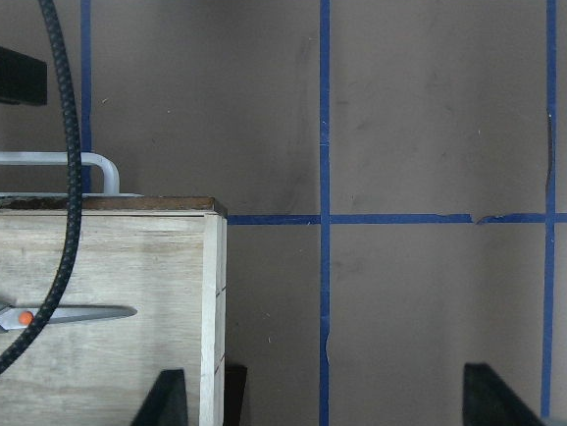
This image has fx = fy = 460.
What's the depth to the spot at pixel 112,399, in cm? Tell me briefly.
In camera coordinates, the spot at pixel 112,399 has a depth of 35.2 cm.
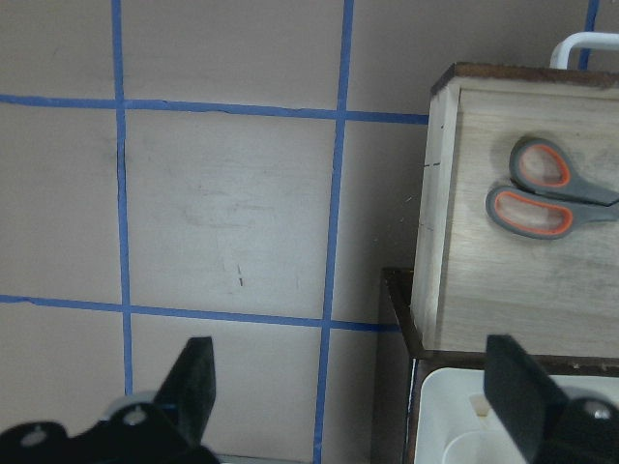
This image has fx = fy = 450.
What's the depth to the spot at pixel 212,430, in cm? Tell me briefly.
In camera coordinates, the spot at pixel 212,430 has a depth of 56.7 cm.
